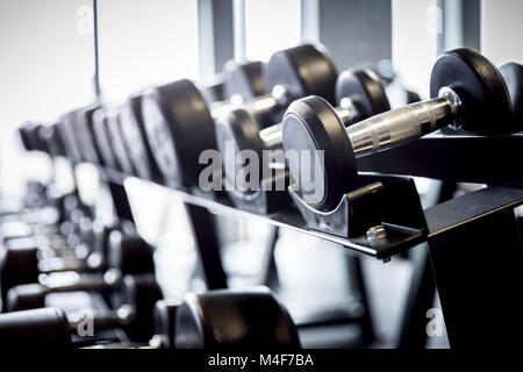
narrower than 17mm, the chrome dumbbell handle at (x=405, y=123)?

no

